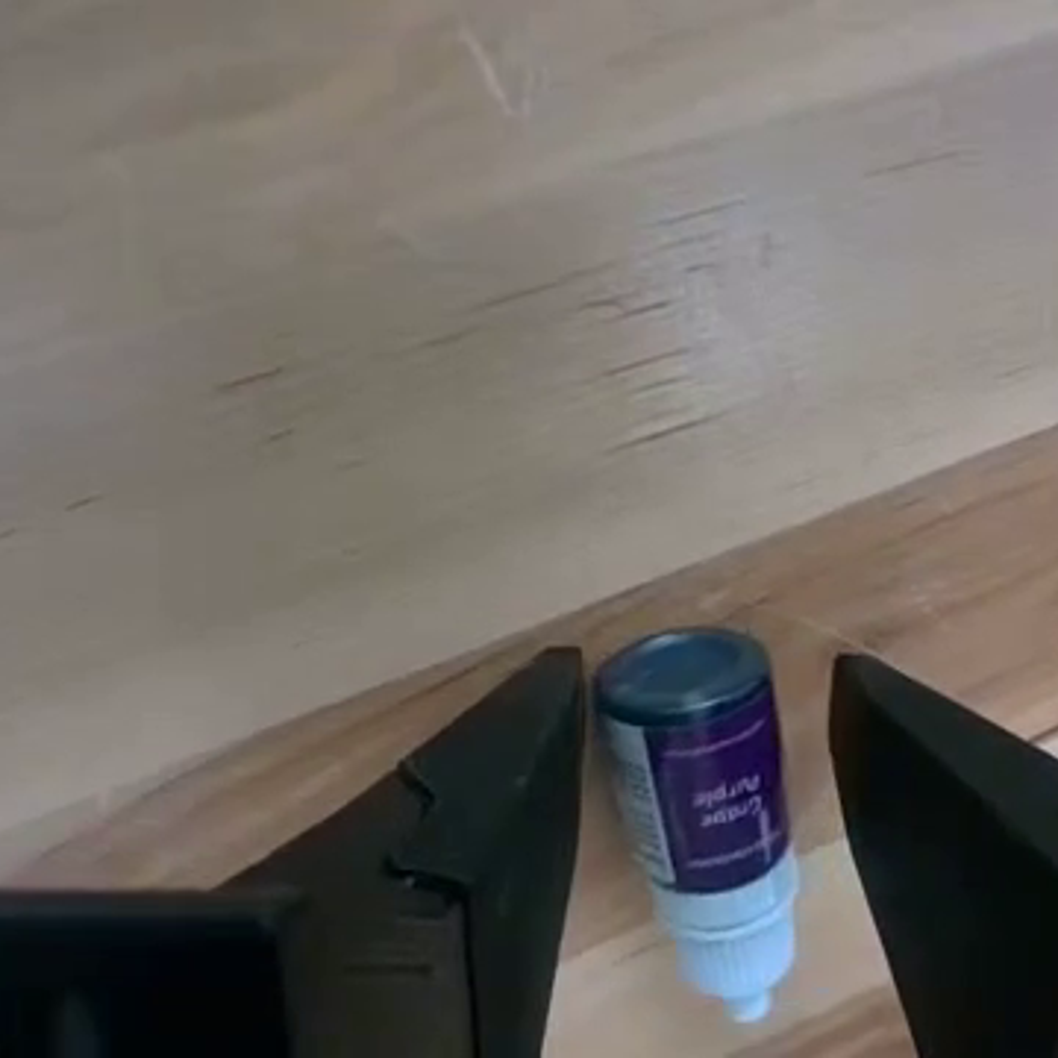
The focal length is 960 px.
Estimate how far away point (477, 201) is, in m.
0.09
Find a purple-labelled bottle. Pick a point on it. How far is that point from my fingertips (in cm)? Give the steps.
Where the fingertips would meet: at (725, 705), depth ~ 11.0 cm
Purple-labelled bottle: at (683, 689), depth ~ 9.6 cm
Forward = object depth - fingertip depth = 9.6 - 11.0 = -1.4 cm
Right of the fingertips ~ -0.5 cm
Down from the fingertips ~ -0.4 cm
Distance = sqrt(forward**2 + right**2 + down**2) = sqrt((-1.4)**2 + (-0.5)**2 + (-0.4)**2) = 1.5 cm
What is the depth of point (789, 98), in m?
0.10
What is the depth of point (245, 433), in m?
0.09
